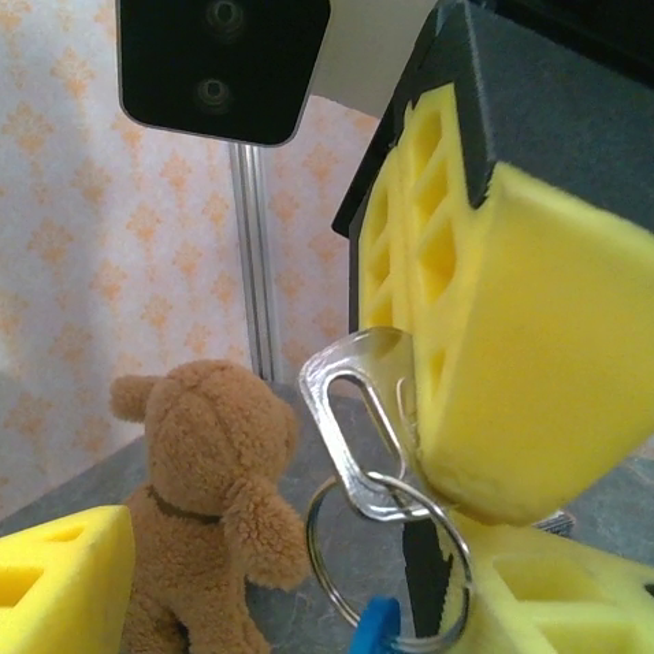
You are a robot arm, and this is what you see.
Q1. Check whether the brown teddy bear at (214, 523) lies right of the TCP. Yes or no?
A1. No.

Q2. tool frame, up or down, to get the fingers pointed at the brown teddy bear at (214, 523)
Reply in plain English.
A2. In the tool frame, the vertical direction toward the brown teddy bear at (214, 523) is down.

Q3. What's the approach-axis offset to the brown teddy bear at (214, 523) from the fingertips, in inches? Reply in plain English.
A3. For the fingertips to be even with the brown teddy bear at (214, 523), the arm must advance 8.4 in.

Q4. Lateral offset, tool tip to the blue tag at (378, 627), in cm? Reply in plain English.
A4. The left-right offset of the blue tag at (378, 627) with respect to the end effector is 1.5 cm right.

